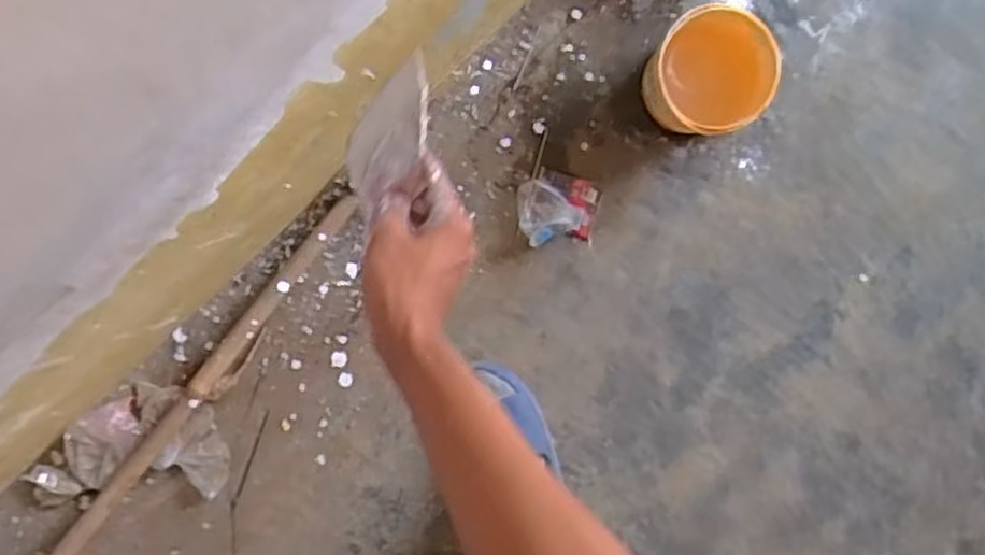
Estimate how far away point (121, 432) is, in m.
1.23
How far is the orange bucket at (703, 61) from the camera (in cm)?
113.2
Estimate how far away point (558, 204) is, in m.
1.20
